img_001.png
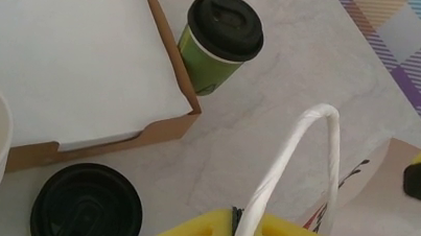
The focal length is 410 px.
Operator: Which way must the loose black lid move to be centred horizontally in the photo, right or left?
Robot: right
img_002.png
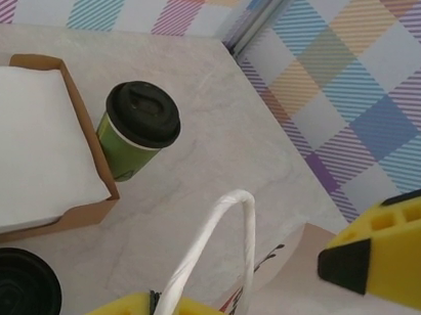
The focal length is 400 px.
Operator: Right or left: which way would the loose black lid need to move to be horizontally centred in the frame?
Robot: right
